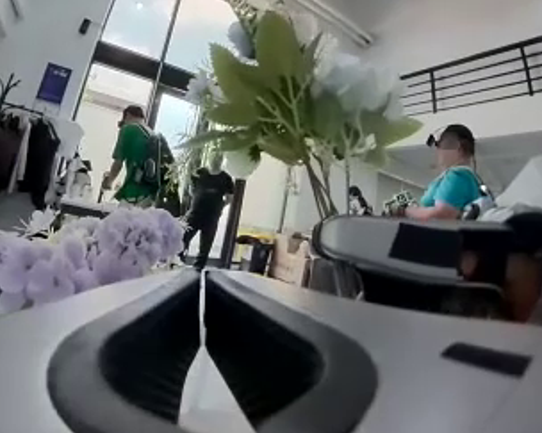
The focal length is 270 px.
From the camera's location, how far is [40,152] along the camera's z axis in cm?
193.5

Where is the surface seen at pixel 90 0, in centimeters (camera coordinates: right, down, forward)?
(-213.2, -257.9, 207.1)

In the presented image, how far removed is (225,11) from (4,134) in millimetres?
3827

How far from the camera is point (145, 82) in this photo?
297.9cm

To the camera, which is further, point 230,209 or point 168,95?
point 230,209

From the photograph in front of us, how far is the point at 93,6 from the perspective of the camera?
2.119 metres

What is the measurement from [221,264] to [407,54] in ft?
16.269

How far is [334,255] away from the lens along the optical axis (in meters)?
0.165

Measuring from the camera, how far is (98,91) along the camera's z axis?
8.577 ft

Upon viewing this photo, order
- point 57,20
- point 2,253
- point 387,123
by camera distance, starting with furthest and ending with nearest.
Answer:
1. point 57,20
2. point 387,123
3. point 2,253

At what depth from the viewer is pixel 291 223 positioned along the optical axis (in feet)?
15.340

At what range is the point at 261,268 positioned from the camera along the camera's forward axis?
4223mm

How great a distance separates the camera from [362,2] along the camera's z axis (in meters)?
4.875

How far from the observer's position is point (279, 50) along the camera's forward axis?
0.153 metres

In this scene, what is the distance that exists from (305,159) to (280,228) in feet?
15.036

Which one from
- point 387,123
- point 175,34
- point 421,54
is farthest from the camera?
point 421,54

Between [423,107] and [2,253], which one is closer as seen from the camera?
[2,253]

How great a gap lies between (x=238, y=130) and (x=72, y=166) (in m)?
2.840

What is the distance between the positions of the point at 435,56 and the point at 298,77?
5.485 m

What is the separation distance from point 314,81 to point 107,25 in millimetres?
3865

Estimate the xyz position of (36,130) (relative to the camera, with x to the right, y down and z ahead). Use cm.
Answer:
(-223.7, -71.1, 187.2)

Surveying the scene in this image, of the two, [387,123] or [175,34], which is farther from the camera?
[175,34]

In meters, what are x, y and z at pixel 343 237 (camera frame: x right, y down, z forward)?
(0.041, 0.013, 0.163)
